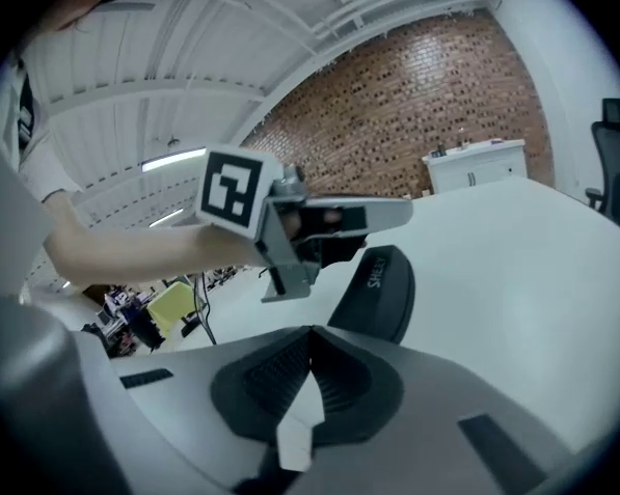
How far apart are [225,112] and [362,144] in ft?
7.37

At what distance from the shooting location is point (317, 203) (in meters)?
0.12

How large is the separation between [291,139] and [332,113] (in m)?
0.72

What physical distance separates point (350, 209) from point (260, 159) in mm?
81

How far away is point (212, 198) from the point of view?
113mm

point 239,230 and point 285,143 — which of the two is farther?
point 285,143

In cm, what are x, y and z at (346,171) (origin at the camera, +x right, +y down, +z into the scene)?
(48.7, -101.6, 196.5)

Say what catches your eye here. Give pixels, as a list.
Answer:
- black glasses case (373,285)

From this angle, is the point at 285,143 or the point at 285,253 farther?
the point at 285,143

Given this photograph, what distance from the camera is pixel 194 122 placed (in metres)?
1.73

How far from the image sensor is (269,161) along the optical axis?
0.329 feet

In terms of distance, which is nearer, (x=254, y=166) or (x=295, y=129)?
(x=254, y=166)

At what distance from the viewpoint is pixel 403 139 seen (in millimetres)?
1426

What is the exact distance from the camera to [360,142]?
66.06 inches

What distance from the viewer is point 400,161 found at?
157.0 centimetres

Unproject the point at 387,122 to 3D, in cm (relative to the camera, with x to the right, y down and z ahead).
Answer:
(88.4, -141.8, 141.0)

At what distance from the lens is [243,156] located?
10.1 cm

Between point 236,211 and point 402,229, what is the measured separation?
0.36 meters
